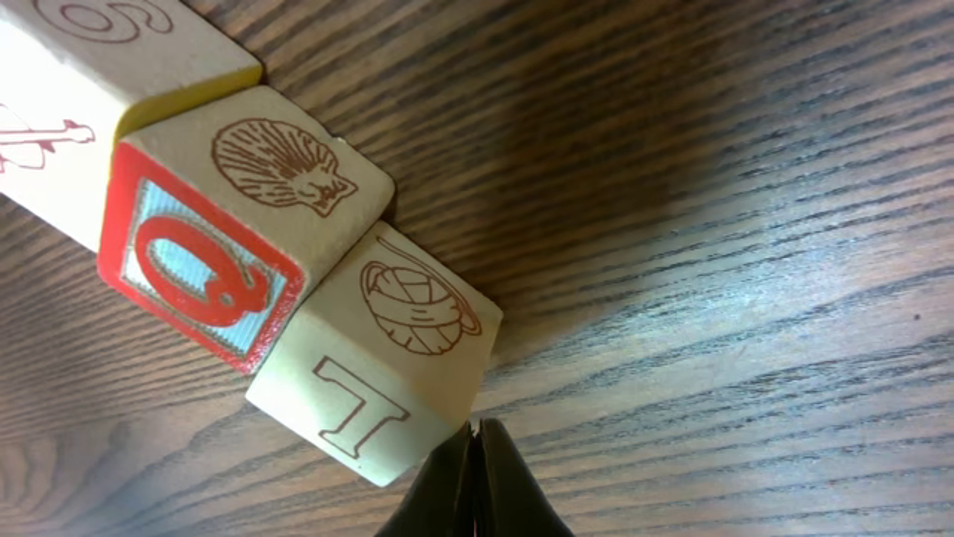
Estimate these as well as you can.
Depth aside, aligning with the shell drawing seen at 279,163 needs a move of three centimetres to the left and five centimetres up.
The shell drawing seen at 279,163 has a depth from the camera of eight centimetres.
